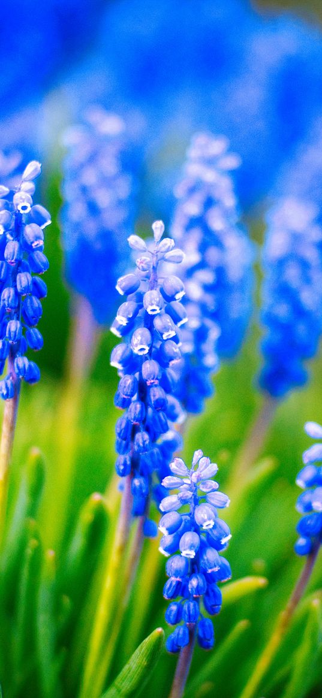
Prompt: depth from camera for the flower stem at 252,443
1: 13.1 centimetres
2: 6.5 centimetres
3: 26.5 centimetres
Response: 3

